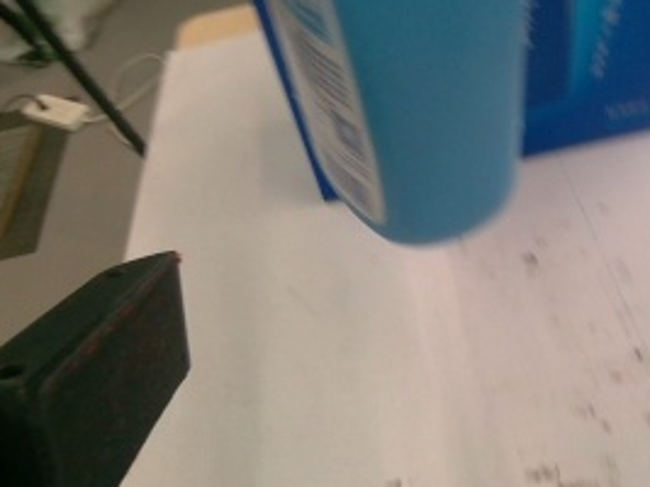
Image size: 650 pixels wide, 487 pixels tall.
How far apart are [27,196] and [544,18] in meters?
1.602

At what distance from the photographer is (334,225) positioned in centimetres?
34.5

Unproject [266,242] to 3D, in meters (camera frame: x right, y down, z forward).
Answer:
(-0.037, -0.001, 0.350)

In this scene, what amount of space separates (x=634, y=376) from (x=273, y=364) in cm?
18.7

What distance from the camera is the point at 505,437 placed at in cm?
24.5

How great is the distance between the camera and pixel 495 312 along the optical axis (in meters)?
0.282

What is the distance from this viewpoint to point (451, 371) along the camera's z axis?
27.0cm

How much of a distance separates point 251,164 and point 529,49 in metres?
0.210

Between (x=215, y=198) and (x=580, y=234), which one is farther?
(x=215, y=198)

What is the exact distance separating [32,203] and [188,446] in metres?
1.463

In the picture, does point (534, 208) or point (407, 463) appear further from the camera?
point (534, 208)

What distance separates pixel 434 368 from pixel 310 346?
0.070 meters

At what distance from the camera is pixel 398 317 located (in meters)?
0.295

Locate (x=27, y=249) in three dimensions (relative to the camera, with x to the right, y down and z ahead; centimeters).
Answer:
(-74.8, 1.5, 142.6)

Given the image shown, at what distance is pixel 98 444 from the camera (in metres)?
0.070

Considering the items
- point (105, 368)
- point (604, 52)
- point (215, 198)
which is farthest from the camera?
point (215, 198)

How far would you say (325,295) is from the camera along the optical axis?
1.036 ft

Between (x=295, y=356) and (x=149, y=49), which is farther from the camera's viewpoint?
(x=149, y=49)

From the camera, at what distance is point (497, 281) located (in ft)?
0.961

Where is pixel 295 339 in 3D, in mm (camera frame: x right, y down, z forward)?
(-15, 54, 303)

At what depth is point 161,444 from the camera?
0.942 feet

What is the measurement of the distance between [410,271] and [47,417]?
0.263 metres

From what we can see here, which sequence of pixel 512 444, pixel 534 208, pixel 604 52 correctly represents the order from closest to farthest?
pixel 512 444 → pixel 604 52 → pixel 534 208
